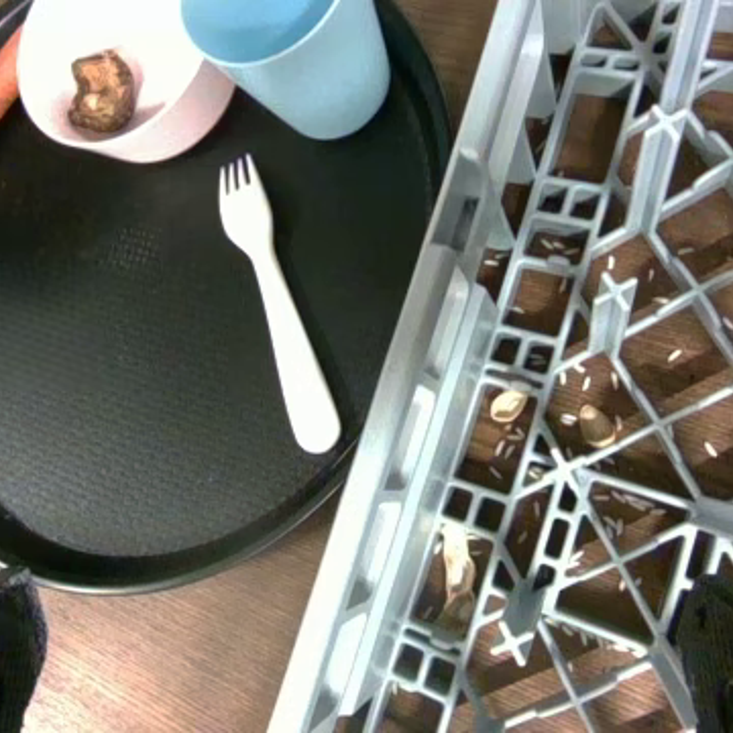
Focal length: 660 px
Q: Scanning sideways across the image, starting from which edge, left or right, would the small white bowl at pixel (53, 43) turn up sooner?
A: left
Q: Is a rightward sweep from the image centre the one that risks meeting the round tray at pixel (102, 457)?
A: no
